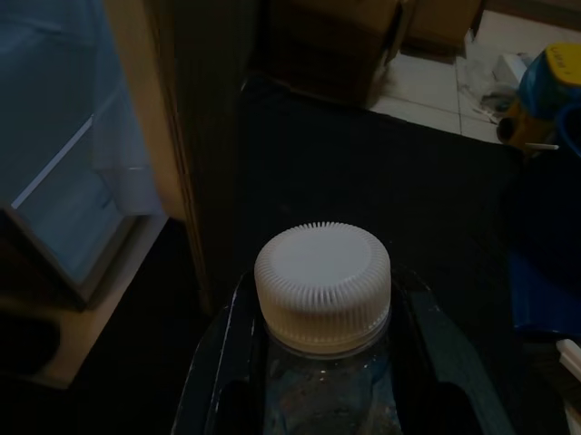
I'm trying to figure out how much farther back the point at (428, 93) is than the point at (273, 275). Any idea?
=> 88.8cm
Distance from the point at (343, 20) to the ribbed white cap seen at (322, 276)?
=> 80.9cm
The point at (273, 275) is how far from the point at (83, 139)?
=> 44.5cm
